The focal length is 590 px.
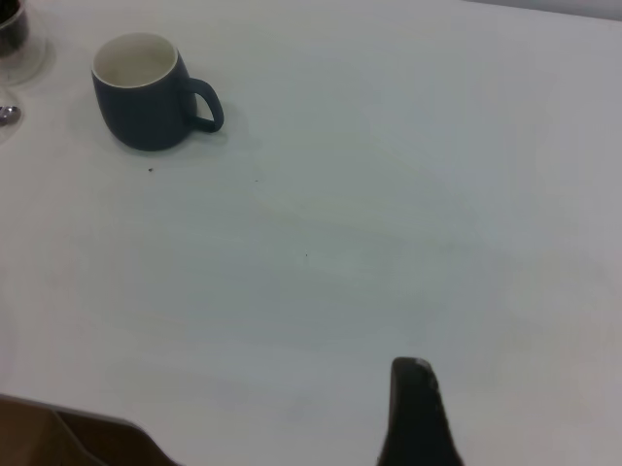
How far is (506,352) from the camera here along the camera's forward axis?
1.609 feet

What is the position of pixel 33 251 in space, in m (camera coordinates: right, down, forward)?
(-0.249, 0.013, 0.546)

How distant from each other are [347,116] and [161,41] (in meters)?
0.202

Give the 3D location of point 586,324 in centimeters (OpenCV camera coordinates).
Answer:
(23.7, 7.3, 50.3)

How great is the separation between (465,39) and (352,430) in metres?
0.475

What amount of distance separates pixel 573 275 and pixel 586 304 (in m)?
0.029

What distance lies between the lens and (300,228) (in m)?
0.558

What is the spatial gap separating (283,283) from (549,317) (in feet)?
0.754

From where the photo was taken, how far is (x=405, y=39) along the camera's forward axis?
0.699 m

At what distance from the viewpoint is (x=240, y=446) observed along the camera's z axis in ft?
1.484

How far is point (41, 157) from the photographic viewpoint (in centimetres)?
60.6

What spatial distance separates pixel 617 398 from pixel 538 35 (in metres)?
0.432

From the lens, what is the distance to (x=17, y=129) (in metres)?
0.627

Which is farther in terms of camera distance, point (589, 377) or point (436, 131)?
point (436, 131)

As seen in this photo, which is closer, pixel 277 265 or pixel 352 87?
pixel 277 265

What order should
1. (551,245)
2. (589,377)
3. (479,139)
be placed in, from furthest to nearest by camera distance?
(479,139) > (551,245) > (589,377)

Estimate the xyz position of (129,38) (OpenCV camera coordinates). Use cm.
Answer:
(-16.7, -19.0, 56.5)

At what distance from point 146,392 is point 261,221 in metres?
0.185

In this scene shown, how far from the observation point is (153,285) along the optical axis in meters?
0.527

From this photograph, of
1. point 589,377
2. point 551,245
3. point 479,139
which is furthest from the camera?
point 479,139

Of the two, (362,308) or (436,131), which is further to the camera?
(436,131)

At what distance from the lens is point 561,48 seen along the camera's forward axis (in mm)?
687

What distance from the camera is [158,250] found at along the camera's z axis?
0.546m
